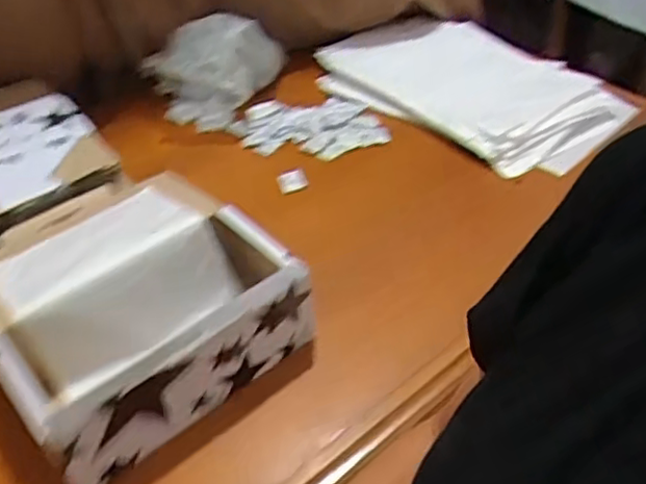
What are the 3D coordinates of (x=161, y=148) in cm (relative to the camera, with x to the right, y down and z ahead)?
(-25.0, -14.5, 107.3)

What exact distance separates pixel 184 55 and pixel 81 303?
17.80 inches

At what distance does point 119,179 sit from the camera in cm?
87.6

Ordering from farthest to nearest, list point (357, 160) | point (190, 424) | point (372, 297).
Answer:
point (357, 160)
point (372, 297)
point (190, 424)

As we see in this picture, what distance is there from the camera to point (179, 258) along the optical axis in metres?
0.76

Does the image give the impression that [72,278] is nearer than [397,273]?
Yes

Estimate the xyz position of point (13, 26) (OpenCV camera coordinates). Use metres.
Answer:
(-0.455, -0.316, 1.015)

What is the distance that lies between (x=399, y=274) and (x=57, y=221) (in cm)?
41.1

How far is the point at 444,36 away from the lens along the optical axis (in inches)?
49.03

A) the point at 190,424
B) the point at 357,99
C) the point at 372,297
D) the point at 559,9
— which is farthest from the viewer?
the point at 559,9

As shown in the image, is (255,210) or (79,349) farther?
(255,210)

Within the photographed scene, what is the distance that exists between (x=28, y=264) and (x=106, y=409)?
22.8cm

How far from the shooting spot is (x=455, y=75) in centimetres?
114.2

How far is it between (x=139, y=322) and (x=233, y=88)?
0.48 meters

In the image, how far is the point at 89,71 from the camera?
46.38 inches

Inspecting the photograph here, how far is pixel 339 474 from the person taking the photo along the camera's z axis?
25.24 inches

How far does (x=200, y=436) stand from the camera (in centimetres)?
68.4

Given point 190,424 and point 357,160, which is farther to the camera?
point 357,160

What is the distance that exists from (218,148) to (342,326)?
39.7 centimetres

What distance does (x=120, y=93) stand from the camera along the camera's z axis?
126.9cm

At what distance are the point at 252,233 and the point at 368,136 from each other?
0.36 metres

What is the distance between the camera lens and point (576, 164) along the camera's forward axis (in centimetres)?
97.8

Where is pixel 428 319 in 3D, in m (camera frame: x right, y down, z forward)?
(0.119, 0.087, 0.781)
